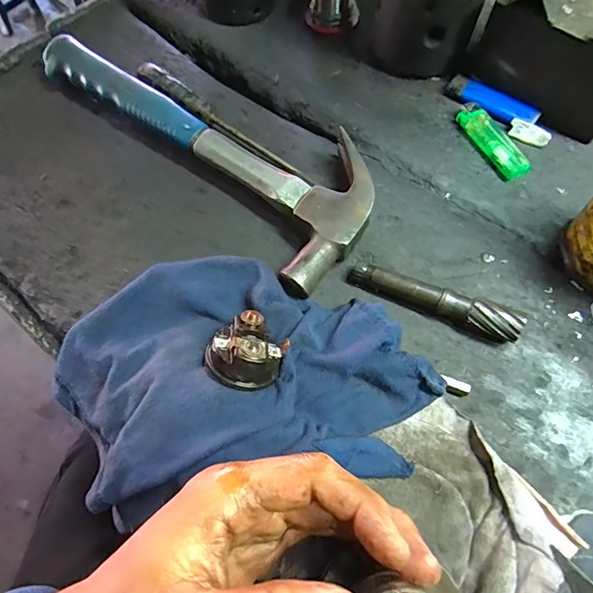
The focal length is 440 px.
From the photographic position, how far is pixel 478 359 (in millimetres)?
304

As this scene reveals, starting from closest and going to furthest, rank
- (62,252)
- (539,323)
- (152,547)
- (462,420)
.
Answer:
(152,547)
(462,420)
(539,323)
(62,252)

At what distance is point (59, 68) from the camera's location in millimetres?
401

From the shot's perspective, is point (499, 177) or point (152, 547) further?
point (499, 177)

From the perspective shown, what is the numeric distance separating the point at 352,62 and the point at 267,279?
0.253 meters

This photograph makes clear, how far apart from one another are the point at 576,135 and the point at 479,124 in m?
0.082

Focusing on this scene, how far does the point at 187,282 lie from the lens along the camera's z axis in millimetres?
305

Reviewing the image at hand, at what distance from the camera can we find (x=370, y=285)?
326 millimetres

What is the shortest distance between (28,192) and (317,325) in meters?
0.278

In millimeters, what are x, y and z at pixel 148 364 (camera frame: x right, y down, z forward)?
(-98, 45, 290)

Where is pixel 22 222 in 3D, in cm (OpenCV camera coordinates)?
(-22.3, -6.0, 35.9)

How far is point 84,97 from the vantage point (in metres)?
0.413

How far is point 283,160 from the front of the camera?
0.380 m

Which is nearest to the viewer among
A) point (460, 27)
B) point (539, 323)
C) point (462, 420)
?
point (462, 420)

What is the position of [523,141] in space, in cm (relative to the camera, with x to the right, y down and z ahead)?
(19.0, -12.9, 38.0)

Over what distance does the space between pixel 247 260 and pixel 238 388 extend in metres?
0.096

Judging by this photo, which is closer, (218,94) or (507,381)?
(507,381)

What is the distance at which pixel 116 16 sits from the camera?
0.463 m

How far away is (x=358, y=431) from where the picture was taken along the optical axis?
0.895ft

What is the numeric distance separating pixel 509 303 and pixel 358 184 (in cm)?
13.9

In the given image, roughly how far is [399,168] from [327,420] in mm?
220

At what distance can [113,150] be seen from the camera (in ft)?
1.302

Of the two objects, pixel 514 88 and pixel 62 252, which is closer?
pixel 62 252
